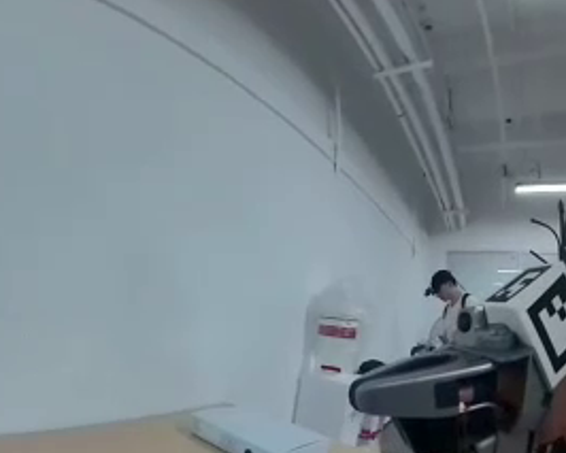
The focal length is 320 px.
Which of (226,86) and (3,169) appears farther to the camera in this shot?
(226,86)

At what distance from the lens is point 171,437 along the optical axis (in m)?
0.731

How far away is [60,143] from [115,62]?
14.91 inches

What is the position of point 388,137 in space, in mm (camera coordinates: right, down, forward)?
(1097, -917, 3577)

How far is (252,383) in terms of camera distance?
4.420 feet

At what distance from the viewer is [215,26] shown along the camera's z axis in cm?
144.9

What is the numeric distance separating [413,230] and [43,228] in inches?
161.51

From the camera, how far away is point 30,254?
2.078 feet

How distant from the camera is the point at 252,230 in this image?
1435 millimetres

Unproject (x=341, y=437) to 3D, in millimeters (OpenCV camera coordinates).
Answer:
(376, 1041, 1520)

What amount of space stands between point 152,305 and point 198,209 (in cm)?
40.6

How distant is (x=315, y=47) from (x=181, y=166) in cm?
175.0

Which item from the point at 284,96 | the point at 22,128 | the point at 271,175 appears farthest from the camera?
the point at 284,96

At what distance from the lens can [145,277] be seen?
934mm

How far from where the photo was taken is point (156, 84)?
108.6 centimetres

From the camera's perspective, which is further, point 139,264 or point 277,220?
point 277,220

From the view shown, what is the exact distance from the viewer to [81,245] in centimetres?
76.3

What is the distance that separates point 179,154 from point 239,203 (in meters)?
0.347

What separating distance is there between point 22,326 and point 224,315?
0.774m

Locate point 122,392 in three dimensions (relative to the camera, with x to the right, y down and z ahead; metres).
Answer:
(-0.456, 0.499, 0.793)

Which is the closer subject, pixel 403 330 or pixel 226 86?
pixel 226 86

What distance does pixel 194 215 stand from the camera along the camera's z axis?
3.773ft

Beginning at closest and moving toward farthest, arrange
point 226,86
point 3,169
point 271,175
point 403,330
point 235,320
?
point 3,169 → point 235,320 → point 226,86 → point 271,175 → point 403,330
